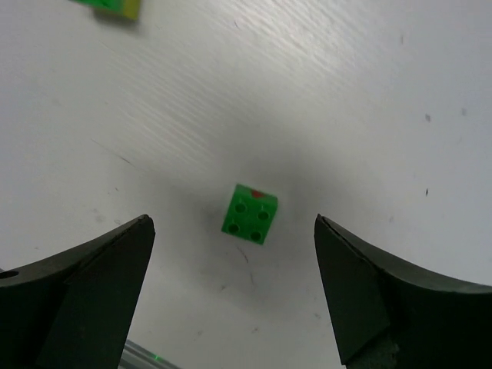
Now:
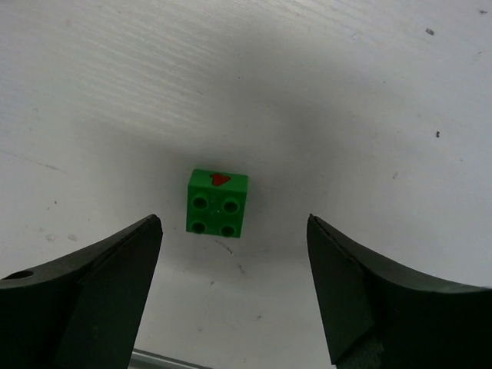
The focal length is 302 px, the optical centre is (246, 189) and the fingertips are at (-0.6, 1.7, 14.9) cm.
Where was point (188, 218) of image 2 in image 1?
[226, 219]
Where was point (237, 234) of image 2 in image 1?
[261, 241]
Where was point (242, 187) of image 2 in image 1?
[273, 203]
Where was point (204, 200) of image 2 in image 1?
[244, 207]
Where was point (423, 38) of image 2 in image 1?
[423, 121]
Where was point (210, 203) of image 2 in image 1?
[248, 209]
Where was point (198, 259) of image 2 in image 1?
[218, 262]
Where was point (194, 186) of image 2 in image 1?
[239, 194]
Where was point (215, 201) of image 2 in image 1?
[252, 208]
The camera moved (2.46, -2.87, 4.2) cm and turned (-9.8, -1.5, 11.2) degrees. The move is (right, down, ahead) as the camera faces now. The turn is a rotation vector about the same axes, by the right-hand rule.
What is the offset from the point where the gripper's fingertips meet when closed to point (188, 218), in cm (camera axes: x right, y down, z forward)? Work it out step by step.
Match in image 1: (226, 219)
Lens distortion: small
With the camera's turn undone = (226, 219) rotated by (9.8, 1.5, -11.2) degrees = (235, 170)
Shift in y = 170 - 218 = -48 px
Pixels from centre = 170 - 189 = -19 px
Depth = (focal length × move down - pixels from centre × move ahead) / shift = (302 × (-2.87) - (-19) × 4.2) / (-48) = (-866.74 - (-79.8)) / (-48) = -786.94 / (-48) = 16.4 cm
Right of the camera = (x - centre x) × depth / focal length = (188 - 246) × 16.4 / 302 = -3.1 cm
Down from the camera = (y - centre y) × depth / focal length = (218 - 189) × 16.4 / 302 = 1.6 cm
Offset = (right, down, depth) - fingertips = (-3.1, 1.6, 16.4) - (-0.6, 1.7, 14.9) = (-2.5, -0.1, 1.5) cm
If I closed now, would that point be between the fingertips? maybe
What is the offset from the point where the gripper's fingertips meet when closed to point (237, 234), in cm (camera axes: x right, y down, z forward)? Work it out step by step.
Match in image 1: (261, 241)
Lens distortion: small
With the camera's turn undone = (261, 241) rotated by (9.8, 1.5, -11.2) degrees = (273, 185)
Shift in y = 185 - 234 = -49 px
Pixels from centre = 185 - 189 = -4 px
Depth = (focal length × move down - pixels from centre × move ahead) / shift = (302 × (-2.87) - (-4) × 4.2) / (-49) = (-866.74 - (-16.8)) / (-49) = -849.94 / (-49) = 17.3 cm
Right of the camera = (x - centre x) × depth / focal length = (237 - 246) × 17.3 / 302 = -0.5 cm
Down from the camera = (y - centre y) × depth / focal length = (234 - 189) × 17.3 / 302 = 2.6 cm
Offset = (right, down, depth) - fingertips = (-0.5, 2.6, 17.3) - (-0.6, 1.7, 14.9) = (0.1, 0.9, 2.4) cm
If I closed now, would that point be between the fingertips? no
